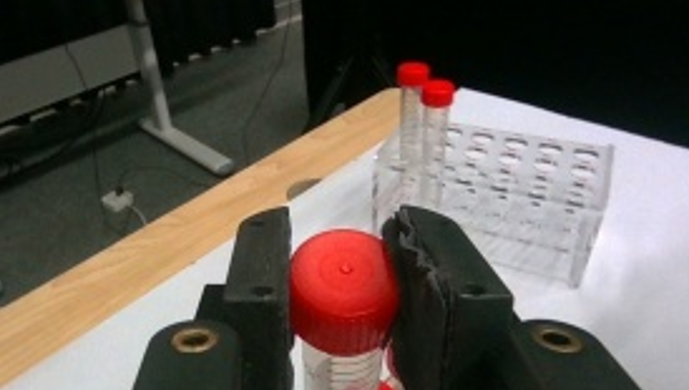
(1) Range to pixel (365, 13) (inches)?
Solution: It's 59.1 inches away.
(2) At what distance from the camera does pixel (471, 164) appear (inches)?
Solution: It's 15.8 inches away.
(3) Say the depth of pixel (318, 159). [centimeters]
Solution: That's 58.3 centimeters.
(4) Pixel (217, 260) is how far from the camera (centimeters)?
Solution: The camera is 41.9 centimeters from pixel (217, 260).
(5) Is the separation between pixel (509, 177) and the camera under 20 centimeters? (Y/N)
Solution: N
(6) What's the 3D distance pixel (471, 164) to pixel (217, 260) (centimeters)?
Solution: ~20.3 centimeters
